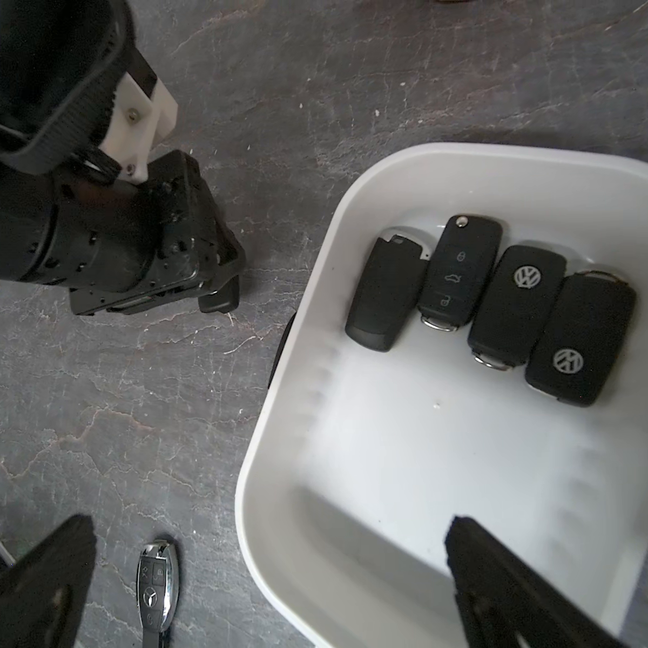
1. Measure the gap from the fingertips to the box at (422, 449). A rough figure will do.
About 16 cm straight-line.
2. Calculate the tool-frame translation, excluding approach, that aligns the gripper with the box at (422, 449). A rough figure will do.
Move the gripper 9 cm right and 8 cm down.
